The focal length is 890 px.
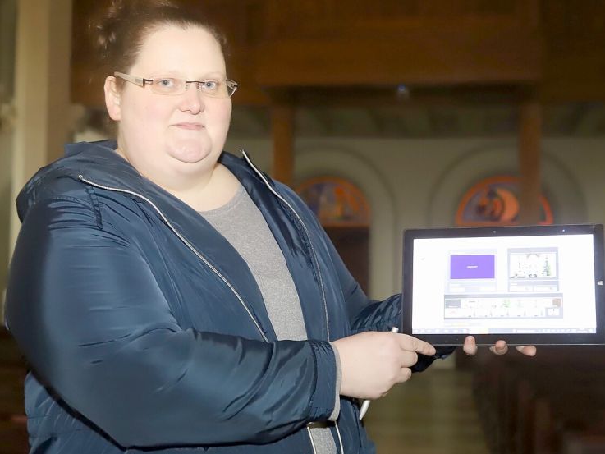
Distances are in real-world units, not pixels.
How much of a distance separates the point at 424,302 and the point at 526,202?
23.2 ft

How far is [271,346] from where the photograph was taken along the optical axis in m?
1.34

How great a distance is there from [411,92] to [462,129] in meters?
4.48

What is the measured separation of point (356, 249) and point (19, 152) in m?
7.31

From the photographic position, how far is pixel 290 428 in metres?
1.36

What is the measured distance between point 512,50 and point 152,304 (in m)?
7.29

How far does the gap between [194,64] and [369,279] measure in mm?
13130

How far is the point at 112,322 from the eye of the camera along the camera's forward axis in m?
1.26

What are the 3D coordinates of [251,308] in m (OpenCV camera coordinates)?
(-0.08, 0.13, 1.46)

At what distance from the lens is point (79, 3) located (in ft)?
30.7

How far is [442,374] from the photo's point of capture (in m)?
13.8

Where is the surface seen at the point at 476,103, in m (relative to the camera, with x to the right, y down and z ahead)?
(1.86, -1.32, 9.63)

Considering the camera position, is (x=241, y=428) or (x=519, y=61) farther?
(x=519, y=61)

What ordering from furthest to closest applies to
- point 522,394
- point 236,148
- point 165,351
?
point 236,148, point 522,394, point 165,351

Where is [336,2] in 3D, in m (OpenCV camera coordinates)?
(0.33, -2.15, 8.55)

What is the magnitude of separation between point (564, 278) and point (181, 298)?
33.7 inches

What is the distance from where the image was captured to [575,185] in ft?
46.1

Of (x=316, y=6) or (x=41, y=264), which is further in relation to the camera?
(x=316, y=6)

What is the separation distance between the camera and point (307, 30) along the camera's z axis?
848 cm

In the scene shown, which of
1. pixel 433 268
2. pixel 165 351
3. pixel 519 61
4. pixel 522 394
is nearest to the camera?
pixel 165 351

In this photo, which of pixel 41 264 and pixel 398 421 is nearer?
pixel 41 264

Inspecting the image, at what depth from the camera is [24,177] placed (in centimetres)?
844

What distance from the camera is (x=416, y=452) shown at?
7210 mm
